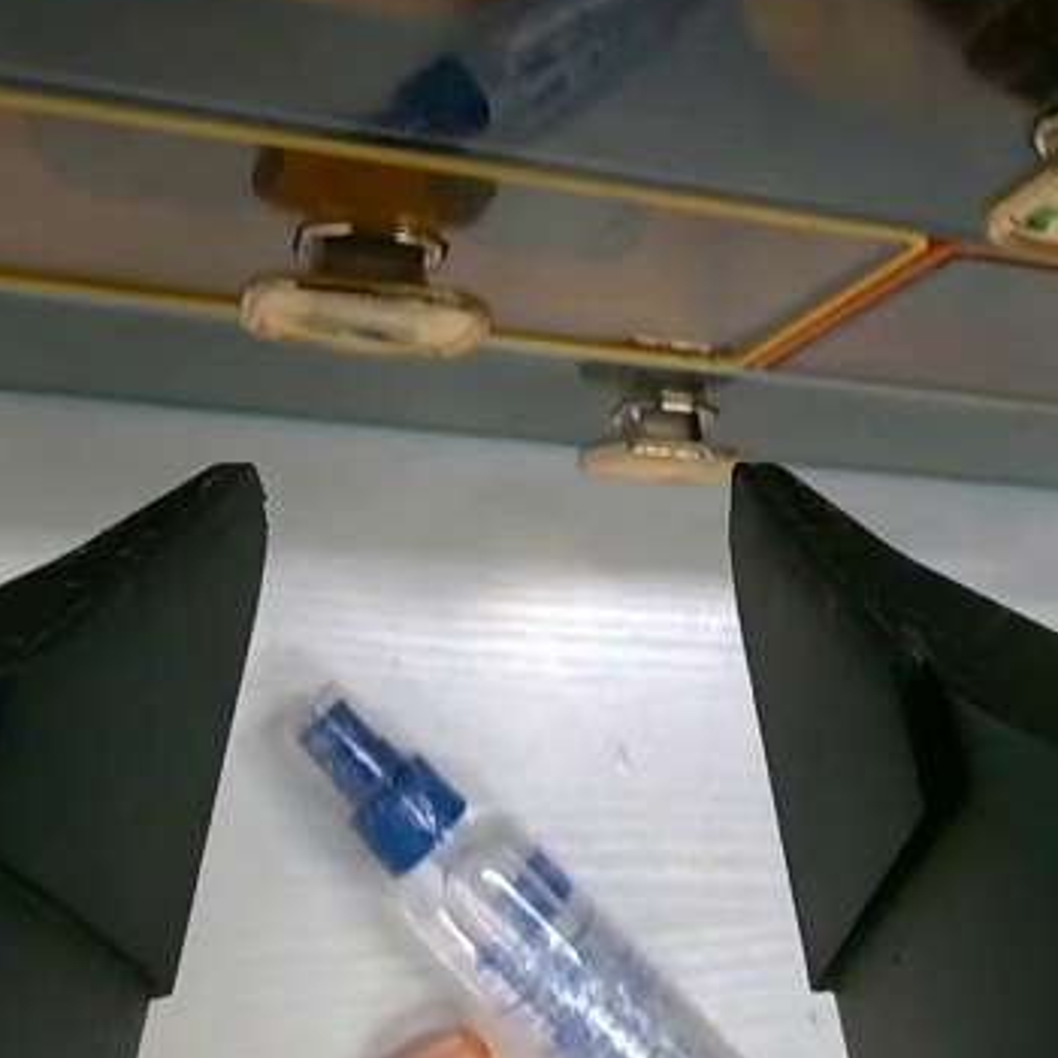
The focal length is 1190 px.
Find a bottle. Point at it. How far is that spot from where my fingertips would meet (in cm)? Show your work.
Where the fingertips would meet: at (488, 488), depth: about 14.9 cm
Bottle: at (497, 908), depth: about 27.8 cm
Forward = object depth - fingertip depth = 27.8 - 14.9 = 12.9 cm
Right of the fingertips: about -0.3 cm
Down from the fingertips: about 11.3 cm
Total distance = sqrt(forward^2 + right^2 + down^2) = sqrt(12.9^2 + (-0.3)^2 + 11.3^2) = 17.2 cm
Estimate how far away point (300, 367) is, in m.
0.259
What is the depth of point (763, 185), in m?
0.169
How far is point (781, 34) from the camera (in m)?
0.134
